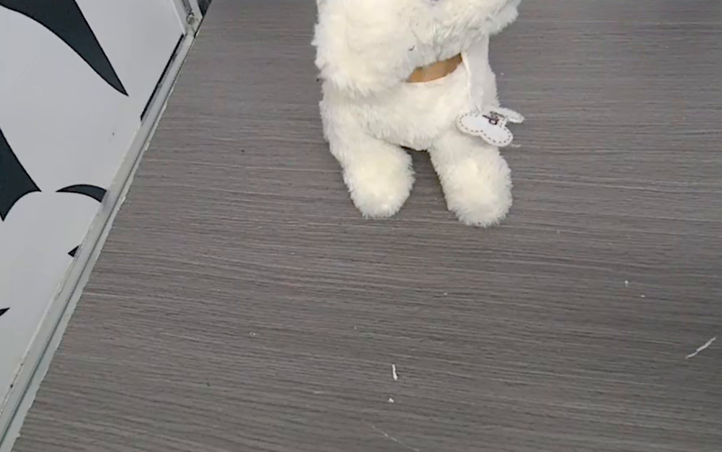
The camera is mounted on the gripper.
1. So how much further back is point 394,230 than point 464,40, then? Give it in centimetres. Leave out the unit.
10.5
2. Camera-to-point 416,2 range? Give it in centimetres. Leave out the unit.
28.7
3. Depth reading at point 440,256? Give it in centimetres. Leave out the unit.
40.3
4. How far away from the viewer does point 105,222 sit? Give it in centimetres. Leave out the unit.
51.5
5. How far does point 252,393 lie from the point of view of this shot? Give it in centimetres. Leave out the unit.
35.8
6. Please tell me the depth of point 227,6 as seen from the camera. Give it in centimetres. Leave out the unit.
62.4
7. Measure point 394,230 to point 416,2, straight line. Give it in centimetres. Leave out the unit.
17.0
